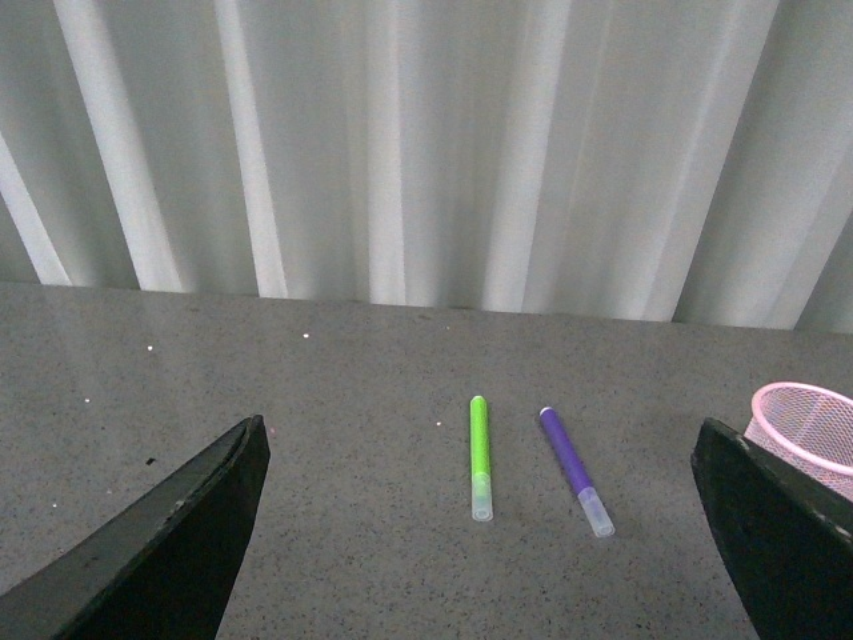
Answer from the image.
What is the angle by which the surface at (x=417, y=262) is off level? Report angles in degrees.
88
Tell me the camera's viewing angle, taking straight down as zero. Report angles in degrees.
60
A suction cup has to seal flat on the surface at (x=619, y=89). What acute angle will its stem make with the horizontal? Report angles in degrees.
6
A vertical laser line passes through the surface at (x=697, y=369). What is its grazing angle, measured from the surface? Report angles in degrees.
90
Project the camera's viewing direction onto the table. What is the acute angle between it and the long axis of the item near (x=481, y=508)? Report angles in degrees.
2
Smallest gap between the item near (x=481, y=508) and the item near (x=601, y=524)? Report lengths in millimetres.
49
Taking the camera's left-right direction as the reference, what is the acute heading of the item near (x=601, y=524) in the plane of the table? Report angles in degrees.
80
